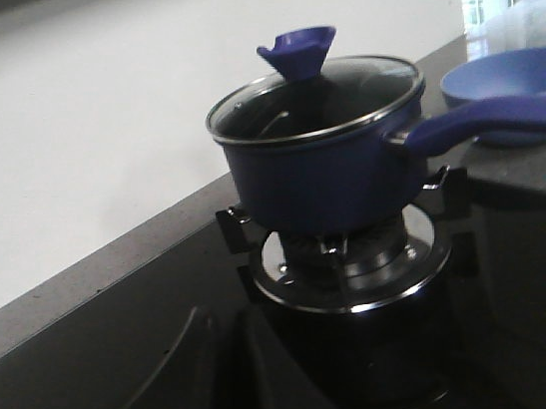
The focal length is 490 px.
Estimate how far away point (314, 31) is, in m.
0.378
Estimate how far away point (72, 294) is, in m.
0.526
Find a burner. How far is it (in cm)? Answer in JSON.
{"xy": [360, 271], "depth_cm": 39.0}
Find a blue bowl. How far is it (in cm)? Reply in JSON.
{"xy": [507, 73], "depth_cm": 55.7}
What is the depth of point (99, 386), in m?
0.396
